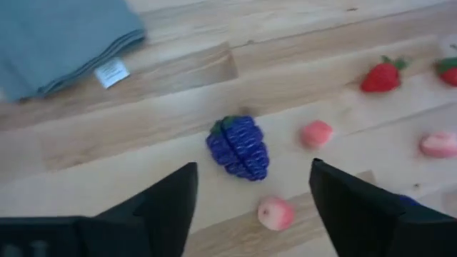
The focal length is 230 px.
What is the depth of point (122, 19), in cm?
20.8
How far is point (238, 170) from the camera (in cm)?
19.5
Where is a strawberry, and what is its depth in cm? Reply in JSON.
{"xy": [381, 81], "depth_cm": 24.2}
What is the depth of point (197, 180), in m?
0.10
